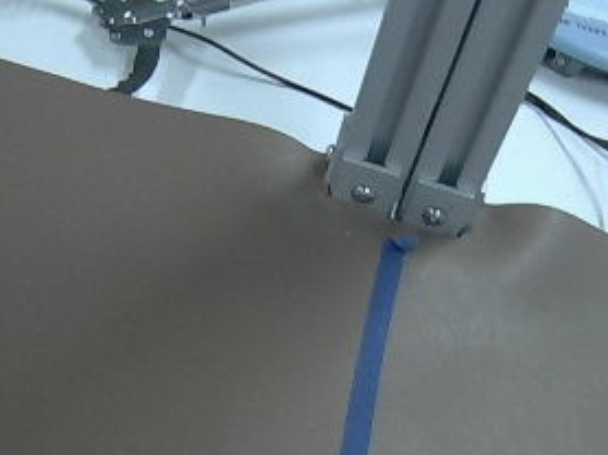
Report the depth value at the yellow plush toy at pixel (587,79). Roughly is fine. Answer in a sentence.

I can't tell, because I don't see any yellow plush toy.

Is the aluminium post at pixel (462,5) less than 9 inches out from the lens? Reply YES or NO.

NO

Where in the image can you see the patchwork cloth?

The camera can't see the patchwork cloth from here.

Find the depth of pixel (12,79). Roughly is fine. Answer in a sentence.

It's about 18 inches away.

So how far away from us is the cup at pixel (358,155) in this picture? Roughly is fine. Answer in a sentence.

I can't find the cup in this picture.

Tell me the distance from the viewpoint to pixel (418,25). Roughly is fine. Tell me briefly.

About 15 inches.

